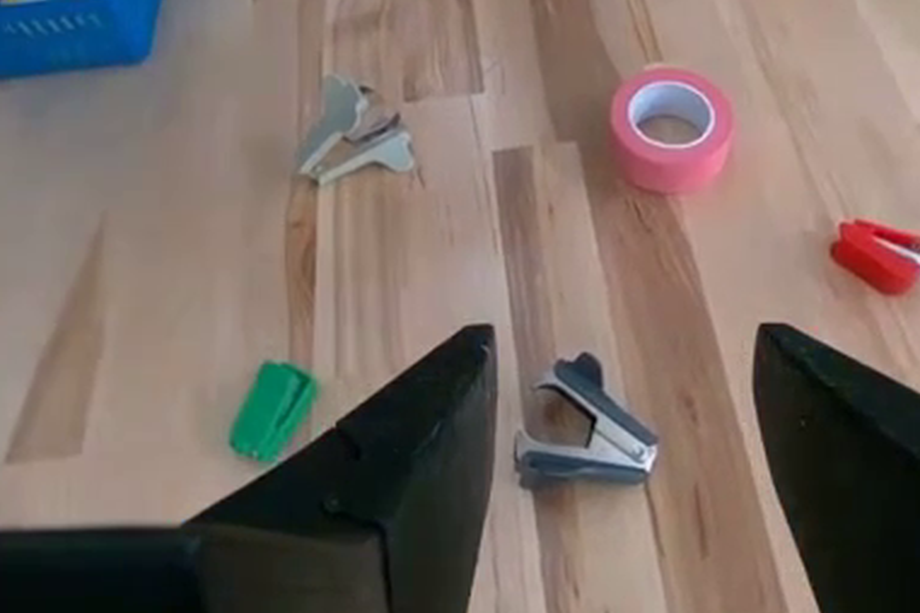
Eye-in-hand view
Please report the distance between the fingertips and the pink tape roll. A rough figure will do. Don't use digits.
twelve inches
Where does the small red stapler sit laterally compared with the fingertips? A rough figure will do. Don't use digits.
right five inches
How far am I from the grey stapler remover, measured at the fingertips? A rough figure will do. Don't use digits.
eight inches
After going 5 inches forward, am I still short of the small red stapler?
yep
